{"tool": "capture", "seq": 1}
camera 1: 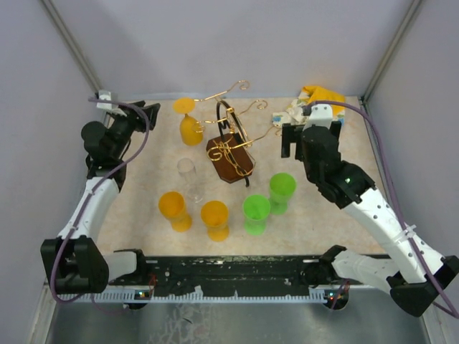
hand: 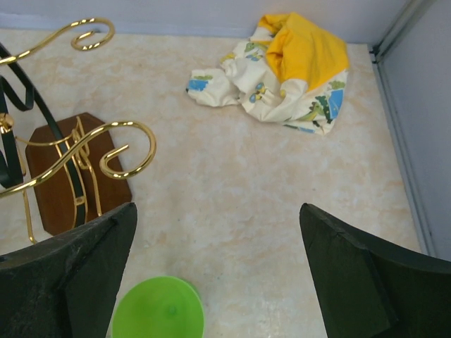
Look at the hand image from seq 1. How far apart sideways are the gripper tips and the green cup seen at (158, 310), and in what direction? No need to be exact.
63 millimeters to the left
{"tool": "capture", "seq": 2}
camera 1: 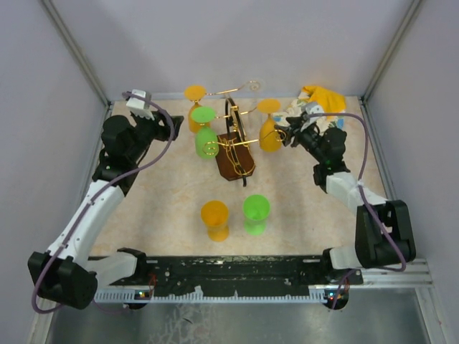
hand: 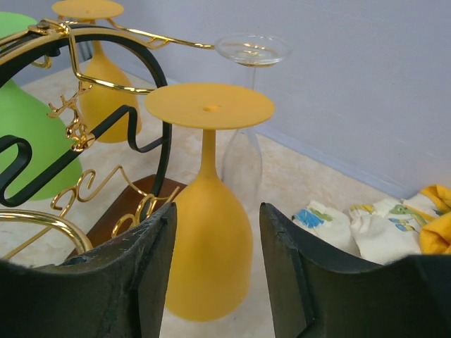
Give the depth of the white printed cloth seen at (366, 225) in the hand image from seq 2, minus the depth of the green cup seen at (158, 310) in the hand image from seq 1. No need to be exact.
94 millimeters
